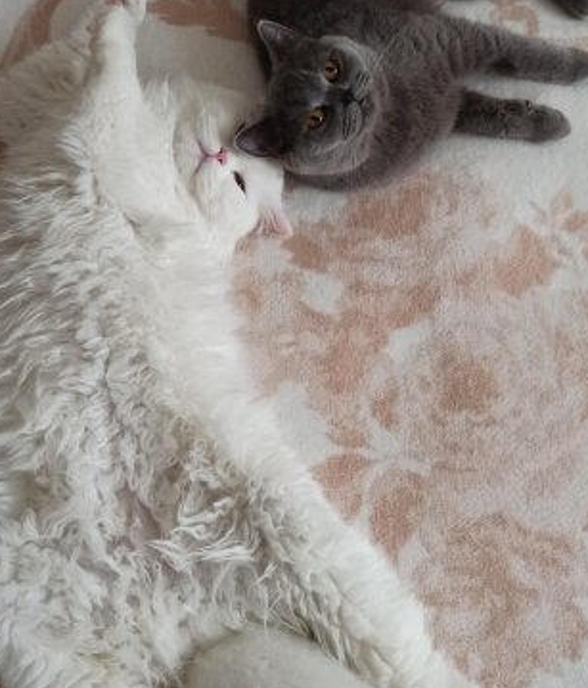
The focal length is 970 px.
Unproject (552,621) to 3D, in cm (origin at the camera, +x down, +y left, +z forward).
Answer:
(28, -26, 97)

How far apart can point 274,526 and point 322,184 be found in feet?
1.54

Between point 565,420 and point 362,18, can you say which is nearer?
point 565,420

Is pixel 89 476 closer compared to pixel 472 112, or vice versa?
pixel 89 476

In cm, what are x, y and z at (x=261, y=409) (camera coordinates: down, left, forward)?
(7, 4, 109)

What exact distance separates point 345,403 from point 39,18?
2.22 ft

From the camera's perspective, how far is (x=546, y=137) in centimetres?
121

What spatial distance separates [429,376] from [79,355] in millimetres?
394

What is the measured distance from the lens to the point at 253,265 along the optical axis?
47.2 inches

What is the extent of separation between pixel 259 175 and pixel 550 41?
17.2 inches

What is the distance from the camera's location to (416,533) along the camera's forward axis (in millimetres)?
1033

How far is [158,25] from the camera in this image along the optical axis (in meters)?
1.31

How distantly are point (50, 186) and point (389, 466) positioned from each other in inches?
20.3

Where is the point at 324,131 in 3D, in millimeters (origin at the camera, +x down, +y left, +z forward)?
(-257, -37, 1168)

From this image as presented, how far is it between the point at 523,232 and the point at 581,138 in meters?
0.16

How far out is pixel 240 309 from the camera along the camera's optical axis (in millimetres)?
1174

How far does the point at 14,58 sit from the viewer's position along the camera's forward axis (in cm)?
129

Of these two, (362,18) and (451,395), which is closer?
(451,395)

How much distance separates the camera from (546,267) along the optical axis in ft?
3.78

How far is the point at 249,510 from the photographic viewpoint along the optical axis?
3.29ft

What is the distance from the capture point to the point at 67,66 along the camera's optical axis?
3.98 feet
